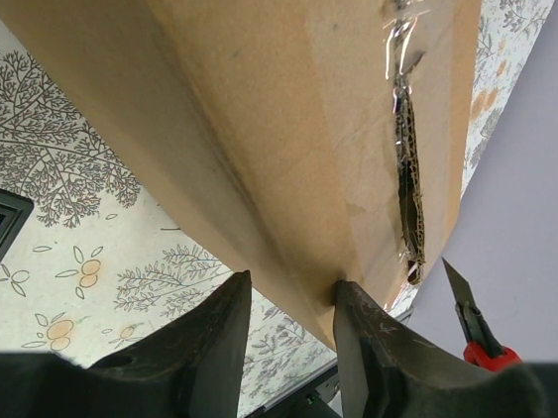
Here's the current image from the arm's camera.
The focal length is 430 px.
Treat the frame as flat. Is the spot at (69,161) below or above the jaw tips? The spot at (69,161) appears above the jaw tips in the frame.
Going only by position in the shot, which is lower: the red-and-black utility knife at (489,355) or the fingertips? In the shot, the red-and-black utility knife at (489,355) appears lower than the fingertips.
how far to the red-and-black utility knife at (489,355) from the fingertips Distance is 7.2 centimetres.
